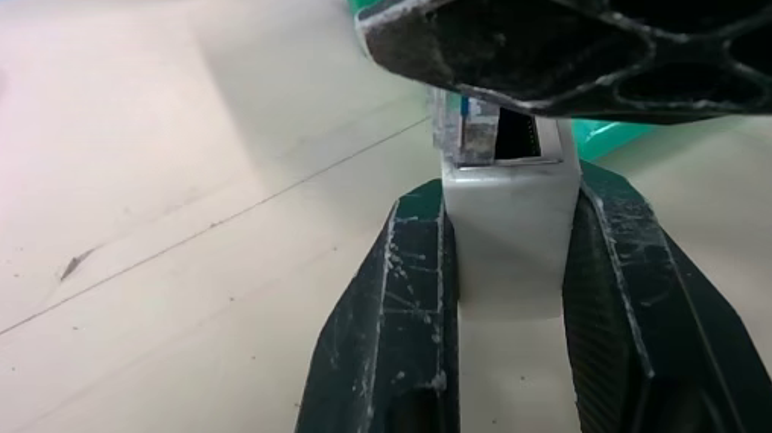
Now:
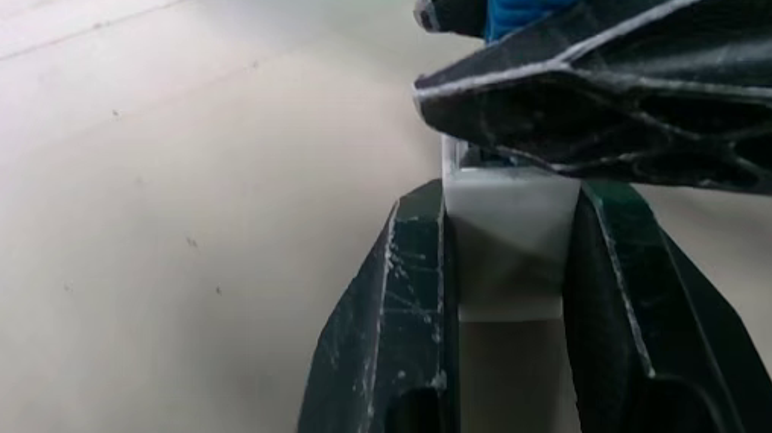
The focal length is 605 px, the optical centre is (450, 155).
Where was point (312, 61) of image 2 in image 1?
hidden
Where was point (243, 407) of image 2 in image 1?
out of view
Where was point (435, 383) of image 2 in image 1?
on the gripper
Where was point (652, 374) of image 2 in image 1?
on the gripper
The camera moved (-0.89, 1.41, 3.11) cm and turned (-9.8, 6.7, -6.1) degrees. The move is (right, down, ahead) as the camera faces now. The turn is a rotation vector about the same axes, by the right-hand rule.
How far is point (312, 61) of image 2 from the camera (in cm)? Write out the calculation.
Match in image 1: hidden, so can't triangulate
Depth by eye ~ 14.6 cm
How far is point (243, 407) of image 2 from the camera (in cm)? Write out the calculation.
Match in image 1: out of view, so can't triangulate
Depth by eye ~ 8.9 cm
